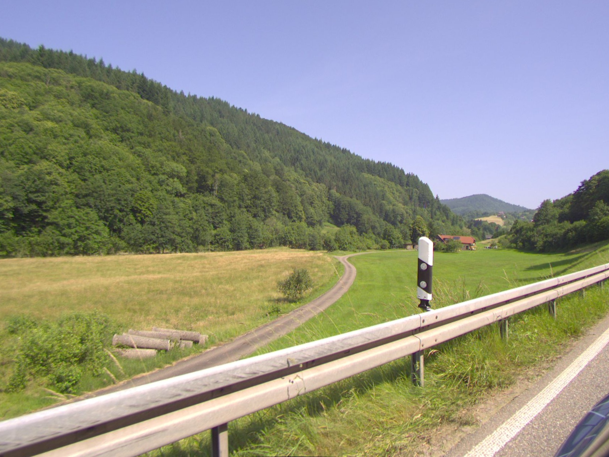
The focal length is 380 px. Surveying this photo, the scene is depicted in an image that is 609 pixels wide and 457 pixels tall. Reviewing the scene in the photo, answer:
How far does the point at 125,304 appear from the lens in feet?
143

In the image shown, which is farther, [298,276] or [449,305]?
[298,276]

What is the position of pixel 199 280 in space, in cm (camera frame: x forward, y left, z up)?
(6024, 1684, -796)

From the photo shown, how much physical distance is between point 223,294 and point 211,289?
3.06 m

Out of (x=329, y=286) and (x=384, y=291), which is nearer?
(x=384, y=291)

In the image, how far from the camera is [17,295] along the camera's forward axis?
43.1 metres

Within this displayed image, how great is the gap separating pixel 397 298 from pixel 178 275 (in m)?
36.1

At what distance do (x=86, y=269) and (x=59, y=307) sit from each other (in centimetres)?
3915

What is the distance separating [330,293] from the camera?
57.6 meters

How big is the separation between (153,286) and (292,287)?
20.1m

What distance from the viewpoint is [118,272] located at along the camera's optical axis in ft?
239

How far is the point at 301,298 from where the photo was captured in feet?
169

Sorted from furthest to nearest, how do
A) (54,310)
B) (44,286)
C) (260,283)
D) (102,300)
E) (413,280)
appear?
(413,280) > (260,283) > (44,286) > (102,300) > (54,310)

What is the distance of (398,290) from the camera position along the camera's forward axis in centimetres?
6015

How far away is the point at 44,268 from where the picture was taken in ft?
237

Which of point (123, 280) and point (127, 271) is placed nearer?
point (123, 280)

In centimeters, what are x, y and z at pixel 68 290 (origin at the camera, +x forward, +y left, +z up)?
(4645, 2933, -740)

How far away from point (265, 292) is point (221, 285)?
6971 millimetres

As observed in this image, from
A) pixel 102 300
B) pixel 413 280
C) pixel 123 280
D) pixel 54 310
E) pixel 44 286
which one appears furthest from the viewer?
pixel 413 280

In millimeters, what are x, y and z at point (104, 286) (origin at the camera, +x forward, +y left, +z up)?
(49981, 26705, -7467)

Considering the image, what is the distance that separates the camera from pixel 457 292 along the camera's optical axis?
50.8 metres

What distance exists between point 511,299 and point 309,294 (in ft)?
93.5

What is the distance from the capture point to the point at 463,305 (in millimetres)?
37183
